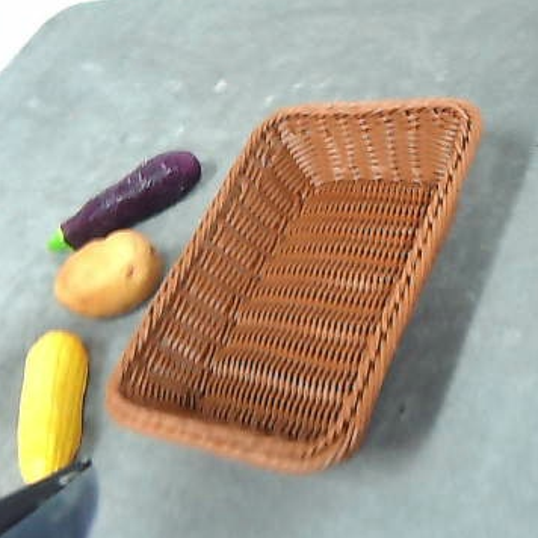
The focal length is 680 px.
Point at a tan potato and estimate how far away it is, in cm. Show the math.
Location: (111, 274)
Opposite edges: (64, 307), (155, 246)
Size in pixels = sqrt((155 - 64)**2 + (307 - 246)**2) = 110 px
Actual size ~ 8.9 cm
Depth = focal length * actual size / size in pixels = 680 * 8.9 / 110 = 55.0 cm
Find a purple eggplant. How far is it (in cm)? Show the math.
Location: (132, 197)
Opposite edges: (64, 239), (197, 159)
Size in pixels = sqrt((197 - 64)**2 + (239 - 159)**2) = 155 px
Actual size ~ 14.6 cm
Depth = focal length * actual size / size in pixels = 680 * 14.6 / 155 = 64.1 cm
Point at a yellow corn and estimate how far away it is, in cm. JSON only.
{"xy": [52, 404], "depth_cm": 51.0}
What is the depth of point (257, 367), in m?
0.488
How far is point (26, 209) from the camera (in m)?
0.733
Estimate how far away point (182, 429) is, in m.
0.413
